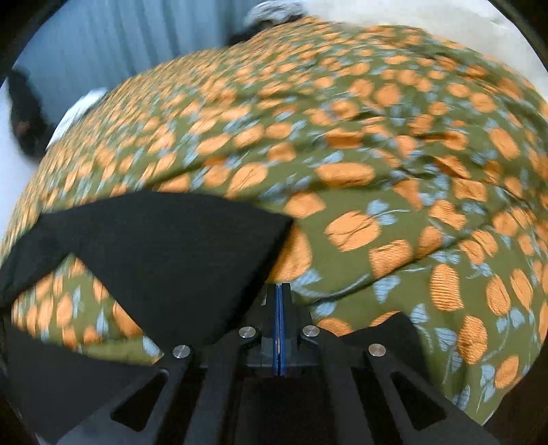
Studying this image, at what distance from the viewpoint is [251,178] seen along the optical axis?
0.20 meters

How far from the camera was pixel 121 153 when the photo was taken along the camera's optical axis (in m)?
0.28

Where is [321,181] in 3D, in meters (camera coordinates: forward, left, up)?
(0.175, -0.038, 0.047)

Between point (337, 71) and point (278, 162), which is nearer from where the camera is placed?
point (278, 162)

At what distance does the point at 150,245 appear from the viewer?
15.8 centimetres

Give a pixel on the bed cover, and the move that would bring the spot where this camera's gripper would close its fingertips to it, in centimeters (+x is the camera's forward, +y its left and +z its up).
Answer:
[411,170], offset (7.3, -15.5, 11.2)

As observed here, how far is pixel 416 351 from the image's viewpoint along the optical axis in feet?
0.29

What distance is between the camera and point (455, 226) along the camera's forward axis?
15.1 centimetres

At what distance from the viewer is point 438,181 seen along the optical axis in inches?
7.77

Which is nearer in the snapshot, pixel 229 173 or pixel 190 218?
pixel 190 218

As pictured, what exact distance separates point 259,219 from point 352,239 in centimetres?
7.0

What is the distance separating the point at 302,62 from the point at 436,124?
0.40m

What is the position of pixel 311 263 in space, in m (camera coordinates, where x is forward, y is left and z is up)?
(0.141, -0.023, -0.019)

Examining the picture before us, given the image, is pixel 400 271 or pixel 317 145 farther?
pixel 317 145

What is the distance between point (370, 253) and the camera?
13.6cm

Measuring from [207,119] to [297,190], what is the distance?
0.24 meters

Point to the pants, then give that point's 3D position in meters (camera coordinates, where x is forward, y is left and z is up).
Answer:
(164,257), at (0.150, 0.089, -0.017)

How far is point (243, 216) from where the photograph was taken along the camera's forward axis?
0.16 meters

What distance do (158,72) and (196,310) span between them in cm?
145.0
